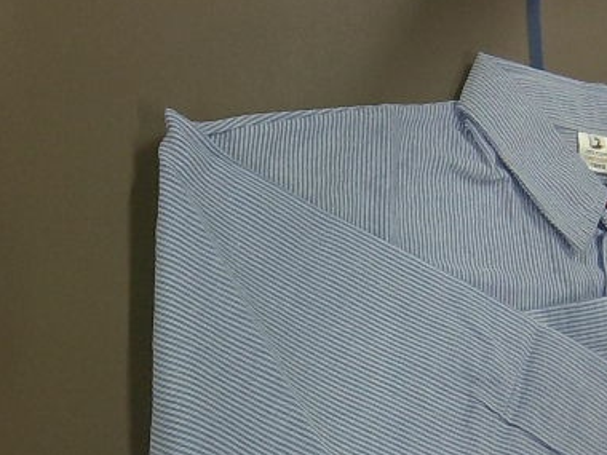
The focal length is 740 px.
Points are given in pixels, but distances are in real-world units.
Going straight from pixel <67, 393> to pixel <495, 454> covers 8.3 inches.
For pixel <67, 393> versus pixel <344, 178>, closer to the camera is pixel <67, 393>.
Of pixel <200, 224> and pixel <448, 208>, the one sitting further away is pixel <448, 208>.
